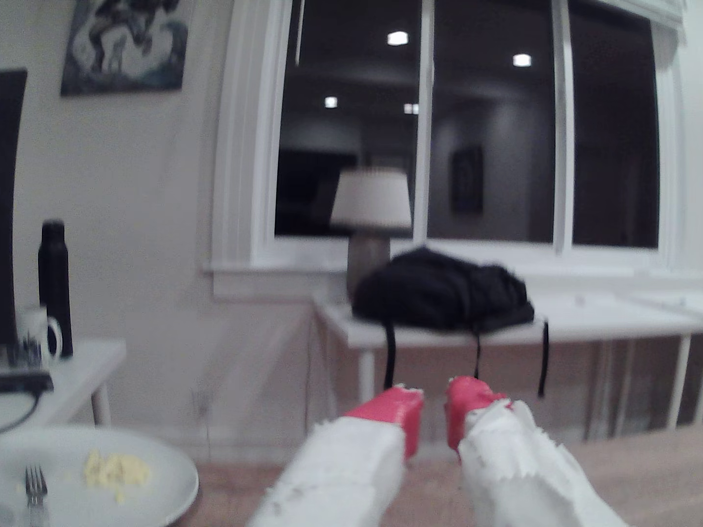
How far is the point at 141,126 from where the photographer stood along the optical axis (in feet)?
5.019

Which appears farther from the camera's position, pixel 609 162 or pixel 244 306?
pixel 609 162

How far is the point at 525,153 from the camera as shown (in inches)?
70.23

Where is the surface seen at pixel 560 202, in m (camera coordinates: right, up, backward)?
(0.657, 0.197, -1.810)

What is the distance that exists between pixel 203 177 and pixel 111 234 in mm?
310

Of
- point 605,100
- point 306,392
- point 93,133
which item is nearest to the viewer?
point 93,133

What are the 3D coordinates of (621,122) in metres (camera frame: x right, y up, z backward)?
(0.910, 0.489, -1.832)

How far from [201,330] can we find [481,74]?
3.673 ft

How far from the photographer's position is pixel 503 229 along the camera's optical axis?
70.70 inches

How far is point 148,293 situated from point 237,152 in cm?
45.6

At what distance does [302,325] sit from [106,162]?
0.728 m

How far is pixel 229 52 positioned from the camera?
155.0cm

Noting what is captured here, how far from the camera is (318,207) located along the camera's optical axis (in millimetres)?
1667

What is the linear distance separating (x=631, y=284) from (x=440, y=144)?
0.782 m

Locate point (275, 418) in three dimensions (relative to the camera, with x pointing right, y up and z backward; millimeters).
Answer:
(-223, -443, -1670)

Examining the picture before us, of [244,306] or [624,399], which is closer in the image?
[244,306]

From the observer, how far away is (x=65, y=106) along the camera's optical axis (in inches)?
58.33

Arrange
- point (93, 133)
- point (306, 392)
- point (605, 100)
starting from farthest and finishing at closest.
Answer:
point (605, 100) > point (306, 392) > point (93, 133)

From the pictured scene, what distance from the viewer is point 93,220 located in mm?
1531

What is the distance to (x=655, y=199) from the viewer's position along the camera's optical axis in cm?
188.0

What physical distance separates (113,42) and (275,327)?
0.962 m

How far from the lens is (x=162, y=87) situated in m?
1.524

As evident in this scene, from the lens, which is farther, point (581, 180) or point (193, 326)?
point (581, 180)
